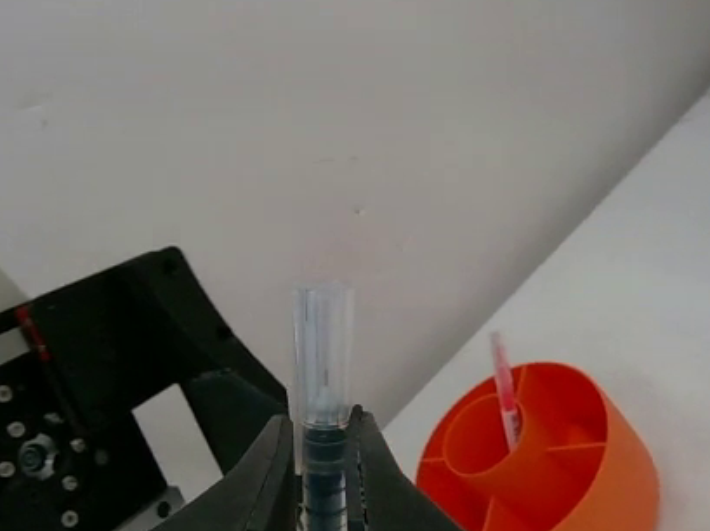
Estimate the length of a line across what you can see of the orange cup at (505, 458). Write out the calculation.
True size ≈ 15.0 cm
Edges: (422, 458), (650, 458)
Size in pixels = 650 - 422 = 228 px
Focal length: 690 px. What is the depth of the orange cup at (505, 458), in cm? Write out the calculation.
Distance from the camera = focal length · true size / size in pixels = 690 · 15.0 / 228 = 45.4 cm
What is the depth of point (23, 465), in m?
0.219
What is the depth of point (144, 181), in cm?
60.8
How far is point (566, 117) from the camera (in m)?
0.694
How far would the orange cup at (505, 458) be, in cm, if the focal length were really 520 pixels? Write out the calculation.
Distance from the camera = focal length · true size / size in pixels = 520 · 15.0 / 228 = 34.2 cm
